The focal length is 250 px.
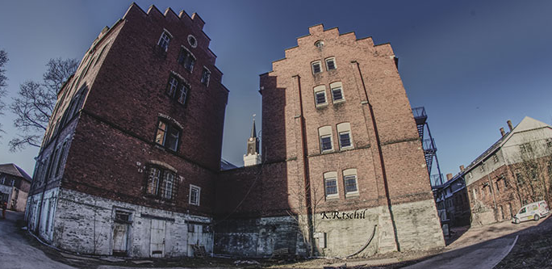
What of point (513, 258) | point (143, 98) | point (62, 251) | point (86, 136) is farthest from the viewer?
point (143, 98)

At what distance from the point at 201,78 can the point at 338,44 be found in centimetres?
1112

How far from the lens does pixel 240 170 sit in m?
18.3

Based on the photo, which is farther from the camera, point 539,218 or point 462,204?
point 462,204

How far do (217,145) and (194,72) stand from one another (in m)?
5.88

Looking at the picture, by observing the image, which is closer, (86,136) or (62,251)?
(62,251)

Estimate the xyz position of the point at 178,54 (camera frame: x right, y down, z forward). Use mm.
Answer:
(-6936, -5709, 18027)

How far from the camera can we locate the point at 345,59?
62.8ft

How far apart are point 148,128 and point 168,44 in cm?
663

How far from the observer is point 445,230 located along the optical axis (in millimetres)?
17715

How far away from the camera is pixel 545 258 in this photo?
659 cm

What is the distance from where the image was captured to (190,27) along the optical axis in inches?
788

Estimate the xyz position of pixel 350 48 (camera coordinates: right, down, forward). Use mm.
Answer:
(5752, -6645, 19363)

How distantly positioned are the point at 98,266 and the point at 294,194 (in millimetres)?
10418

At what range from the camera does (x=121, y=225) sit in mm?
11757

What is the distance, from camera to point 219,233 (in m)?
17.1

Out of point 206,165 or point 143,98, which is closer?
point 143,98

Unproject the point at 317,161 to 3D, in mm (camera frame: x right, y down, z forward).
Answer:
(2738, 1746, 16599)

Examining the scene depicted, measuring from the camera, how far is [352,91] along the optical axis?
1775 centimetres

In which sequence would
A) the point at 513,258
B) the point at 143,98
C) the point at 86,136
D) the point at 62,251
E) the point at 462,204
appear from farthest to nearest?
the point at 462,204 → the point at 143,98 → the point at 86,136 → the point at 62,251 → the point at 513,258

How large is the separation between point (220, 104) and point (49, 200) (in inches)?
499

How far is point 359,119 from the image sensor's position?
54.8ft

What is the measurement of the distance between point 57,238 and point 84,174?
2592 millimetres
